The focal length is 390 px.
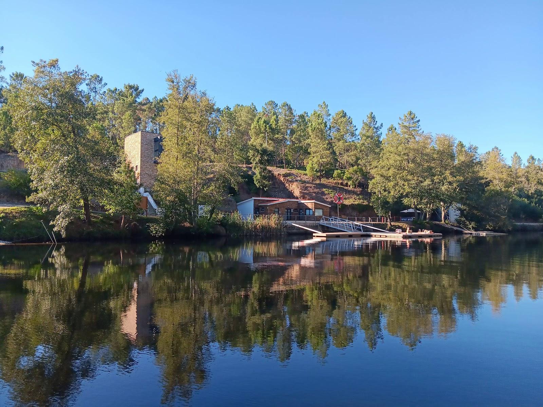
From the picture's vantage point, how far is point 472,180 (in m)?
60.8

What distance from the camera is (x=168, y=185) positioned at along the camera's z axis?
35938 mm

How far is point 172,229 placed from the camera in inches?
1410

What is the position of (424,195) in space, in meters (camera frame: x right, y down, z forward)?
(20.96, -1.14, 53.12)

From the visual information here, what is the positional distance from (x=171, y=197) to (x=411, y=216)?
1729 inches

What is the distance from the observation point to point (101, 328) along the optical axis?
29.9 ft

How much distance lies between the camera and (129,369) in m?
7.01

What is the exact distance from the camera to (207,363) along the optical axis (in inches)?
290

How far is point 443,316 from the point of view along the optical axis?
10.8m

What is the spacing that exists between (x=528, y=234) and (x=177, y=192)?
5112 centimetres

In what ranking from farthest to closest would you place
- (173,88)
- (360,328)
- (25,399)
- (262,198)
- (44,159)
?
1. (262,198)
2. (173,88)
3. (44,159)
4. (360,328)
5. (25,399)

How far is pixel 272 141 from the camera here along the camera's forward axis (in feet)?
222

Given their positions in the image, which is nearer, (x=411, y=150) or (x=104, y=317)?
(x=104, y=317)

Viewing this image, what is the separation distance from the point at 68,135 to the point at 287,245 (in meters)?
18.9

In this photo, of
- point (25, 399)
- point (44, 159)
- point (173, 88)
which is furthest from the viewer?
point (173, 88)

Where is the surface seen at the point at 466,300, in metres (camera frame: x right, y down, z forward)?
(6.33, 3.15, 12.59)

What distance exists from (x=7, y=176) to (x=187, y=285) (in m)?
32.9

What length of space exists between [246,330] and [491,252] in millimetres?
25337

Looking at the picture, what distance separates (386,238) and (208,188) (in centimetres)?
2011

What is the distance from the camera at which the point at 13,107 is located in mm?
27672

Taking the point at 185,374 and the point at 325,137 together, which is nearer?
the point at 185,374

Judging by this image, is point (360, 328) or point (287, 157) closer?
point (360, 328)

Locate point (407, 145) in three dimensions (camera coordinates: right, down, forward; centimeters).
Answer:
(1930, -820, 5503)
